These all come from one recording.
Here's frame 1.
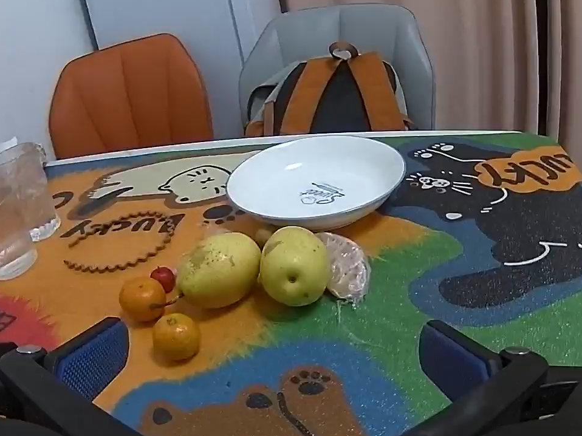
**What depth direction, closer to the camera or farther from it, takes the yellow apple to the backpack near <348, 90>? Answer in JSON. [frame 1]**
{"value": "farther"}

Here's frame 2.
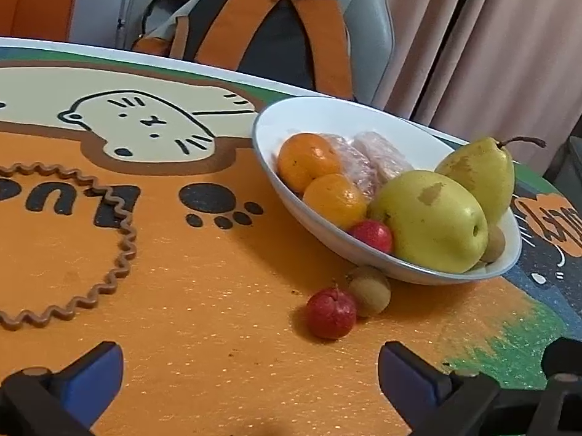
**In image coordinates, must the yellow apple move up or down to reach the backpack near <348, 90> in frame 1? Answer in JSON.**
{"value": "up"}

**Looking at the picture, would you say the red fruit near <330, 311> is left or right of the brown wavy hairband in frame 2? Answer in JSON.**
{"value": "right"}

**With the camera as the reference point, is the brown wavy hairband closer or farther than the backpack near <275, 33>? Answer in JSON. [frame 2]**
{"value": "closer"}

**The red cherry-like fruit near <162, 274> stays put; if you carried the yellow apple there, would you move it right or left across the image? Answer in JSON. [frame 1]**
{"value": "left"}

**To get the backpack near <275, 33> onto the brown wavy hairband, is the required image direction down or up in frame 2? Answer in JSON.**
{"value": "down"}

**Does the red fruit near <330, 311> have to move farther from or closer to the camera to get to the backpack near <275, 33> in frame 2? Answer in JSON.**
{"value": "farther"}

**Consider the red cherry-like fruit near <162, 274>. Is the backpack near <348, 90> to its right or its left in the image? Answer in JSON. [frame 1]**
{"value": "right"}

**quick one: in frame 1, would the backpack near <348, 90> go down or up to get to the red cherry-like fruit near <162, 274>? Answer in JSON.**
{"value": "down"}

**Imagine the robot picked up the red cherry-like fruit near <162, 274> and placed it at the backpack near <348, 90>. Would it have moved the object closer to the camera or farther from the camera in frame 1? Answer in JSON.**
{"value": "farther"}

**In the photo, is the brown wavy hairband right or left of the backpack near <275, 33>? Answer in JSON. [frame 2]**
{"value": "left"}

